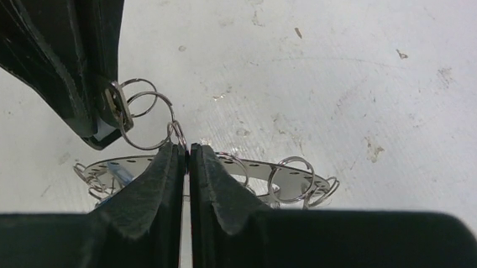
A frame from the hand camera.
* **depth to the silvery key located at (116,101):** 14 centimeters.
